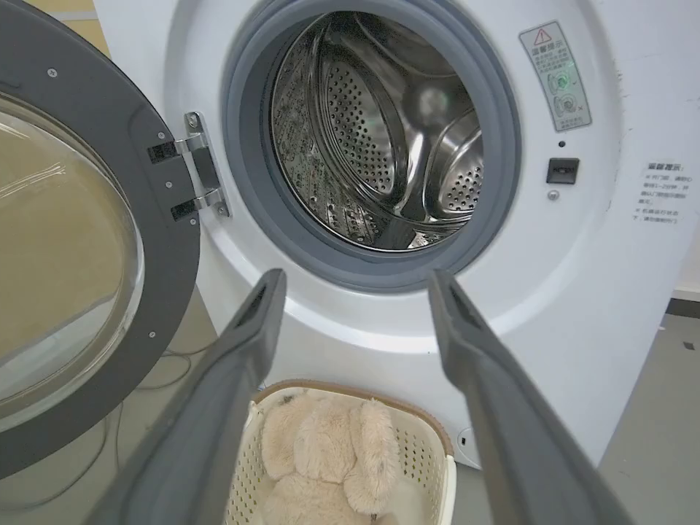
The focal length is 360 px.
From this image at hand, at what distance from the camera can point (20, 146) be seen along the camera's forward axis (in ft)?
0.983

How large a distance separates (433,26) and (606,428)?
44.3 cm

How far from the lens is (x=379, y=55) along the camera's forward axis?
64.8 centimetres

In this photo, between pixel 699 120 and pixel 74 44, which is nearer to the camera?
pixel 699 120

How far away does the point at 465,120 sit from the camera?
64.0 centimetres

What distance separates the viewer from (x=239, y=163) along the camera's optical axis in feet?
1.462

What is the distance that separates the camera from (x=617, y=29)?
221mm

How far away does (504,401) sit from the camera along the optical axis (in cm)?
7.0

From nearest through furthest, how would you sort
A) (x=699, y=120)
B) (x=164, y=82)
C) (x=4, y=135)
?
(x=699, y=120), (x=4, y=135), (x=164, y=82)

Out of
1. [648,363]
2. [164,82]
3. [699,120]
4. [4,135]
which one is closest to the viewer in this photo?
[699,120]

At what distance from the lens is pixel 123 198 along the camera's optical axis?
15.24 inches

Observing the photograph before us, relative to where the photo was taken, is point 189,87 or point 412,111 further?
point 412,111

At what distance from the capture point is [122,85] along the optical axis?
35.9cm

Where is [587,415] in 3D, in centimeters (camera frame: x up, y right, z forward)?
(-17.1, 26.3, 38.7)

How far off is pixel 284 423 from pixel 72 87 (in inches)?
18.90

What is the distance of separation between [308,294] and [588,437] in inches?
15.19

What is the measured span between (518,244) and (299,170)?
0.462m

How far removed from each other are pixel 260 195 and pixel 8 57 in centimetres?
26.8

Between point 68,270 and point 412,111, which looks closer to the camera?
point 68,270

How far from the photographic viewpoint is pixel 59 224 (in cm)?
34.1

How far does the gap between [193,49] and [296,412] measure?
1.608 ft

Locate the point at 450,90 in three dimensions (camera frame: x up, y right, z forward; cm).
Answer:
(30.8, 18.1, 63.4)

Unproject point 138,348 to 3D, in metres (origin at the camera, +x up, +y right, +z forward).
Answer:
(-0.106, -0.261, 0.435)
